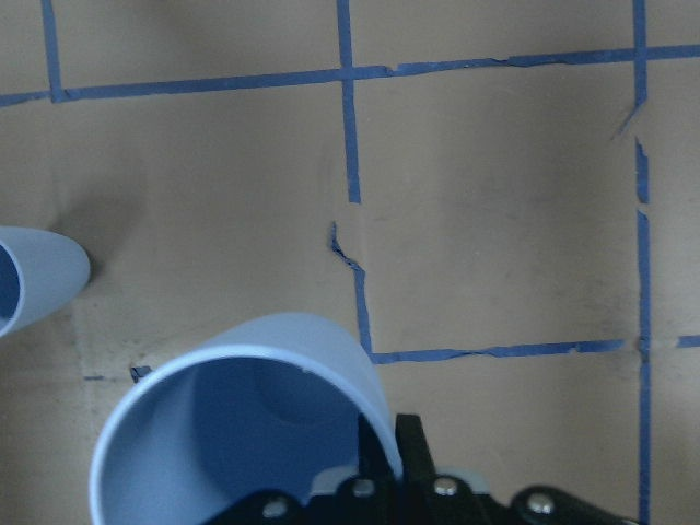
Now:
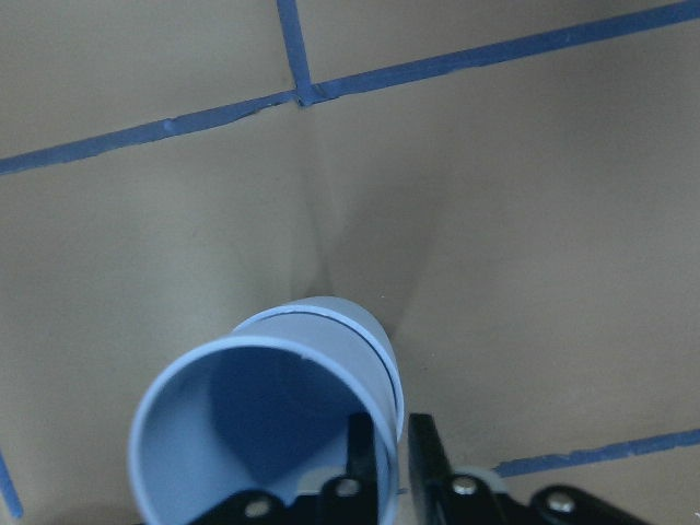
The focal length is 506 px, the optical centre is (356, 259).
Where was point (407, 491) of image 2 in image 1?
[103, 378]
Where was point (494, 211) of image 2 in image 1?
[173, 189]
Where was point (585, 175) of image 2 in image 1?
[233, 174]
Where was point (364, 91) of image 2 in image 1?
[95, 98]
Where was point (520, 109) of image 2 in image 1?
[193, 125]
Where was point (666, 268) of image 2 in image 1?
[283, 243]
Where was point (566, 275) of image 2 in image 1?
[218, 239]
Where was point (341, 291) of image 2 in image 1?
[69, 230]
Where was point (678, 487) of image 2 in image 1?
hidden
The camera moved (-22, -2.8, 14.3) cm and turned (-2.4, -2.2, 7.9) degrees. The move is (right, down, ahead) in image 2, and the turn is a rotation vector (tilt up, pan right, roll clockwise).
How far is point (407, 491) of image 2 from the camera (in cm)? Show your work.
Same point in image 1: (103, 378)
Lens distortion: small
Corrected for the turn = (103, 378) rotated by (2.4, 2.2, -7.9) degrees = (146, 385)
Disparity in x = 146 - 407 = -261 px
Pixels from centre = 146 - 356 = -210 px
Depth = (focal length * move right - pixels from centre * move ahead) / disparity = (506 * (-22) - (-210) * 14.3) / (-261) = (-11132 - (-3003)) / (-261) = -8129 / (-261) = 31.1 cm
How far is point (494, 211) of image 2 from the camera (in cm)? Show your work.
Same point in image 1: (173, 189)
Lens distortion: small
Corrected for the turn = (173, 189) rotated by (2.4, 2.2, -7.9) degrees = (184, 193)
Disparity in x = 184 - 494 = -310 px
Pixels from centre = 184 - 356 = -172 px
Depth = (focal length * move right - pixels from centre * move ahead) / disparity = (506 * (-22) - (-172) * 14.3) / (-310) = (-11132 - (-2459.6)) / (-310) = -8672.4 / (-310) = 28.0 cm
